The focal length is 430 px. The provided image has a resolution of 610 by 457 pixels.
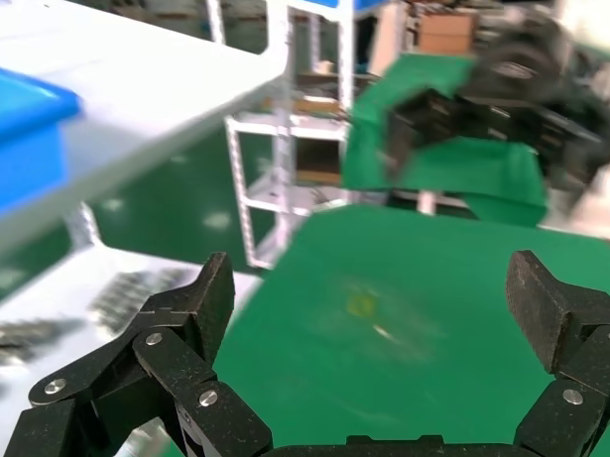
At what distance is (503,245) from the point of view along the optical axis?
29.19 inches

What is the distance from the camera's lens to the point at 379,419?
1.523ft

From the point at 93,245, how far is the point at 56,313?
0.265 m

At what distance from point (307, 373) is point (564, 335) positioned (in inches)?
17.32

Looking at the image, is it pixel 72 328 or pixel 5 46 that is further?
pixel 72 328

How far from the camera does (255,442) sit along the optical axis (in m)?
0.077

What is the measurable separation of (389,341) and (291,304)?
0.151 m

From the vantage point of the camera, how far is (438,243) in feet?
2.464

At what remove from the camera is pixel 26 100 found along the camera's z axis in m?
0.300

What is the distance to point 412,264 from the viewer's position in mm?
700

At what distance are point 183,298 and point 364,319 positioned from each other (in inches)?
19.58

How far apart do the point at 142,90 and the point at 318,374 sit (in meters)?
0.387

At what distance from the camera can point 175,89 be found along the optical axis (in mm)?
510

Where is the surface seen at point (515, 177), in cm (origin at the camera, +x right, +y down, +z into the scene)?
(69.2, -16.6, 137.0)

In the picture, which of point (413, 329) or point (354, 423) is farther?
point (413, 329)

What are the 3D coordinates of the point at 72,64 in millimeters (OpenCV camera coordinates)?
(-285, -202, 556)

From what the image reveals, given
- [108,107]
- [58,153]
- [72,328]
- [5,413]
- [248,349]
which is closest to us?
[58,153]

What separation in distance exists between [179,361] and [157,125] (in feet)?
1.212

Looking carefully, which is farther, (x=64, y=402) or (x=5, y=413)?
(x=5, y=413)

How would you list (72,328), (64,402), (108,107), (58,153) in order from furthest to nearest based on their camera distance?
(72,328) > (108,107) > (58,153) > (64,402)

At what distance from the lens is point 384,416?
46.7 cm

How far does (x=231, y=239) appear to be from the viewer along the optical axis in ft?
8.078

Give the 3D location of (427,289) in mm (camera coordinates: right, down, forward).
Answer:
(187, 94, 645)
